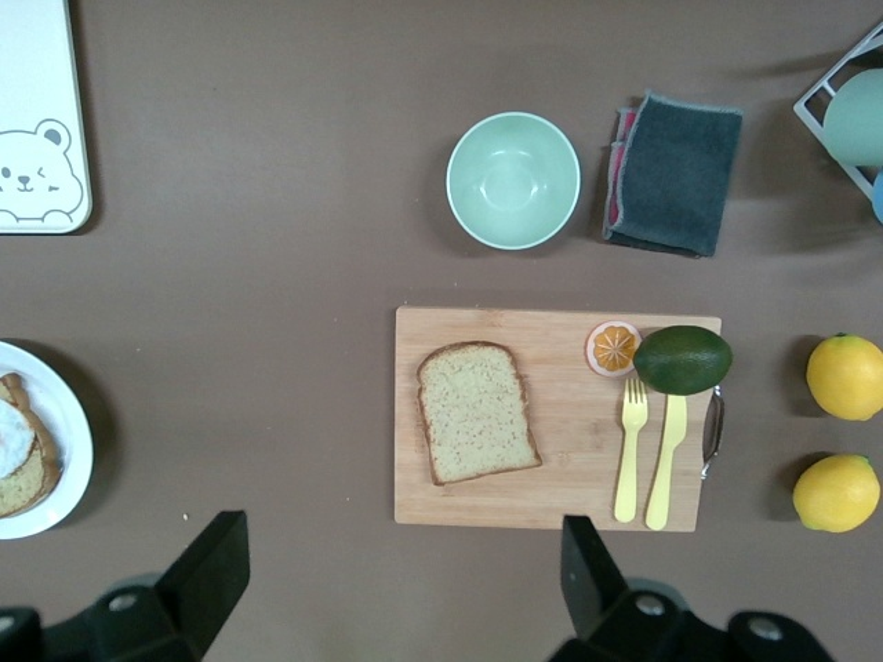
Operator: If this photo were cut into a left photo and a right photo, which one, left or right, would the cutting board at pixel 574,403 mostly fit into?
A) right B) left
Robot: A) right
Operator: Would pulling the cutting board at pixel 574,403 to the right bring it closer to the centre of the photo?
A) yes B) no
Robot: B) no
